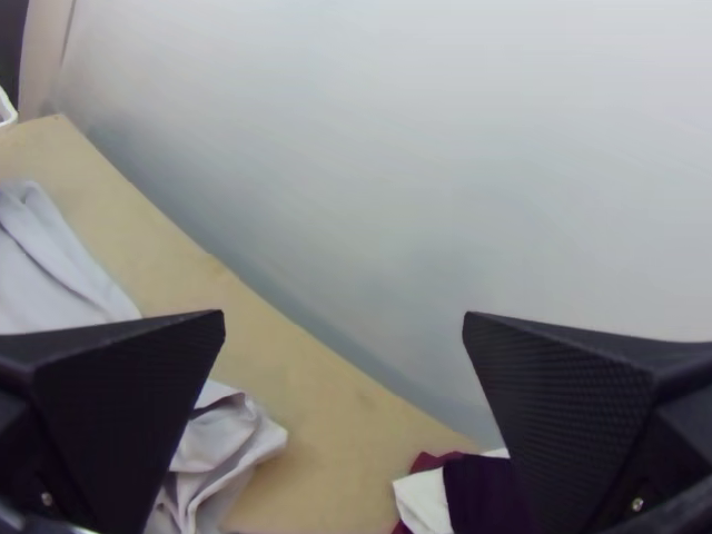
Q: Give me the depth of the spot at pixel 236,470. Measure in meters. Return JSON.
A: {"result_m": 0.334}
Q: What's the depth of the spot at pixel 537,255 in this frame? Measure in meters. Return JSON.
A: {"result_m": 0.500}
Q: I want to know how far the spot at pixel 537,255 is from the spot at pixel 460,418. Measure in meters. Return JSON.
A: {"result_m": 0.363}
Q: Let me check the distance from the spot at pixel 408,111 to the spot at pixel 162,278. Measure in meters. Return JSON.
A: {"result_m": 0.429}
